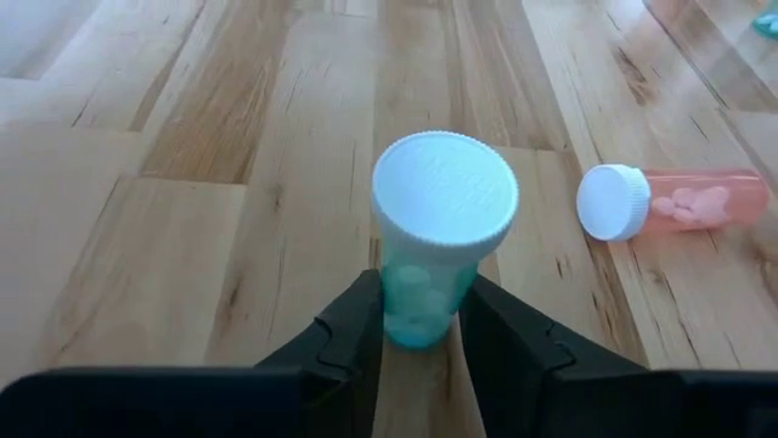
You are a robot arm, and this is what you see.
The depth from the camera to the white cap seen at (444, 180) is 7.1 cm.
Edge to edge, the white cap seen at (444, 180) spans 2.5 cm.
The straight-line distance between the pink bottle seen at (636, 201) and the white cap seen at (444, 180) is 8.9 cm.
